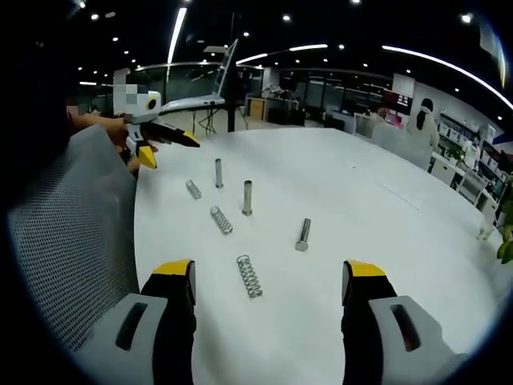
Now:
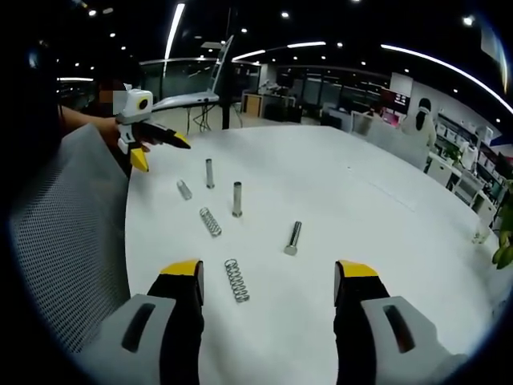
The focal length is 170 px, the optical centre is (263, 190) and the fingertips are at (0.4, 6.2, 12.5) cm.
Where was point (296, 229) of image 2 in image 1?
[305, 226]
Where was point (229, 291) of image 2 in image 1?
[242, 287]
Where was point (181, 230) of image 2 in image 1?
[191, 228]
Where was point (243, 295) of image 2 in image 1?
[256, 290]
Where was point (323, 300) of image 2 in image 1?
[330, 298]
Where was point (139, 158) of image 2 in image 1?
[147, 155]
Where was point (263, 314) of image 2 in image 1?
[273, 311]
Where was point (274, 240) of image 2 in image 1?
[285, 236]
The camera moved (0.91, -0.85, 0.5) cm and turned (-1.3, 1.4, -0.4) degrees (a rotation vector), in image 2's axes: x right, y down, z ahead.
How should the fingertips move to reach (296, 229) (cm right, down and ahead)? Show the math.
Same point in image 1: (305, 226)
Lens distortion: small
Corrected for the turn = (305, 226) rotated by (1.3, -1.4, 0.4) degrees = (300, 222)
Shift in y = 222 - 229 = -7 px, too small to triangulate
Depth by eye: about 24.5 cm
Right of the camera: about 4.9 cm
Down from the camera: about 5.8 cm
Offset = (right, down, depth) - fingertips = (4.9, 5.8, 24.5) - (0.4, 6.2, 12.5) = (4.5, -0.4, 12.0) cm
Is that point where the fingertips would close? no
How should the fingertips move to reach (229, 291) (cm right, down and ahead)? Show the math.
Same point in image 1: (242, 287)
Lens distortion: too large to triangulate
Depth by eye: about 16.3 cm
Right of the camera: about -3.7 cm
Down from the camera: about 11.2 cm
Offset = (right, down, depth) - fingertips = (-3.7, 11.2, 16.3) - (0.4, 6.2, 12.5) = (-4.1, 5.0, 3.8) cm
Is that point where the fingertips would close? no
